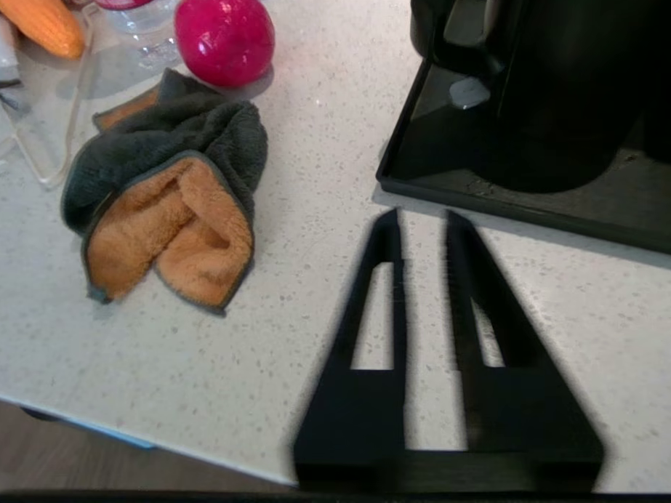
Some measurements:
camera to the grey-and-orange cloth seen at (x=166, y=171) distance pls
Around 324 millimetres
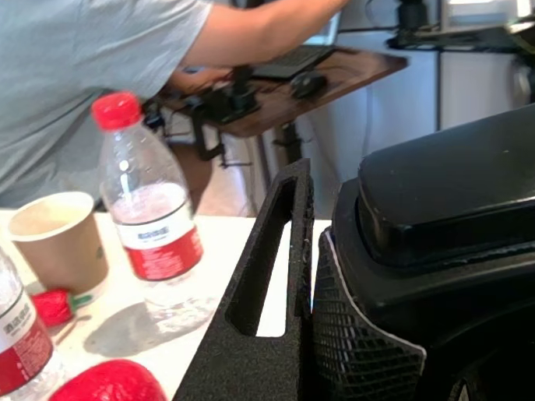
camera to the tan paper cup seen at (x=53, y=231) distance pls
Around 452 millimetres
